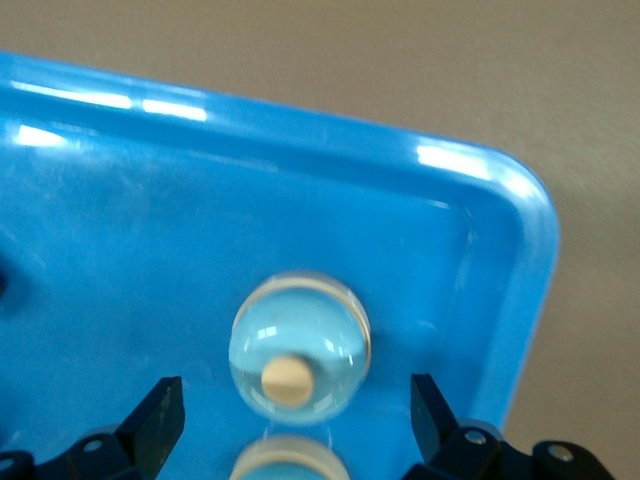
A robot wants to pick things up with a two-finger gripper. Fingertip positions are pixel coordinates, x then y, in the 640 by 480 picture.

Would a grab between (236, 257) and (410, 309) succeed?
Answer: No

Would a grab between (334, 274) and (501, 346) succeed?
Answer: No

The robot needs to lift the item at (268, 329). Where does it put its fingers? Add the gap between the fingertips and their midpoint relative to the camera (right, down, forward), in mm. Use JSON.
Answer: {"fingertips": [[220, 308], [386, 367]], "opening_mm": 80, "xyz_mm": [-9, 44, 176]}

